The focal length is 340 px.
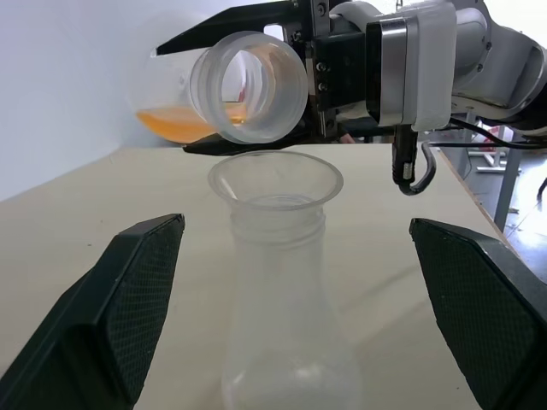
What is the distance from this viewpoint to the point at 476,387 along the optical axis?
70 millimetres

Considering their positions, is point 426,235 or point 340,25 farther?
point 340,25

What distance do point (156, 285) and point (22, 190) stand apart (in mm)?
674

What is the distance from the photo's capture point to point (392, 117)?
15.0 cm

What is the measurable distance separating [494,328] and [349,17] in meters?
0.148

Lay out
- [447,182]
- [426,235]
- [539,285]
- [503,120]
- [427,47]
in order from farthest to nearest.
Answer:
[447,182] > [503,120] > [427,47] > [426,235] > [539,285]

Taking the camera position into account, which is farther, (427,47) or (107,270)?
(427,47)

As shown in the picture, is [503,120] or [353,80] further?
[503,120]

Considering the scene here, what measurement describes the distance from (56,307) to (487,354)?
83 mm

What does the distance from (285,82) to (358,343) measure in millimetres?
180

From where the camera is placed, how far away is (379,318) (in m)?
0.260

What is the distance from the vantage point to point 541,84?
233 mm

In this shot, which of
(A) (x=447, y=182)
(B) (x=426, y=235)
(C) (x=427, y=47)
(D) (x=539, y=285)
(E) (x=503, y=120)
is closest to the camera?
(D) (x=539, y=285)

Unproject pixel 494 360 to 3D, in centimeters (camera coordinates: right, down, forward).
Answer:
(4.3, 3.0, 6.5)

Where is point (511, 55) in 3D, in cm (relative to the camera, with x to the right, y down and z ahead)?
(16.4, -10.4, 22.8)

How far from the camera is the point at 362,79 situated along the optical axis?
6.07 inches

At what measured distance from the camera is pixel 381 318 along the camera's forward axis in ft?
0.853

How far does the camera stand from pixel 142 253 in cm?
7.1

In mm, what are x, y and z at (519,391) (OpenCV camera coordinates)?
(44, 34, 60)

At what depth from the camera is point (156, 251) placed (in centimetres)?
7.9

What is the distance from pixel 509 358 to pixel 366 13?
14.6 cm

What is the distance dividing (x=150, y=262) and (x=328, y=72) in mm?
116

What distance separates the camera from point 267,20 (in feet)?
0.507
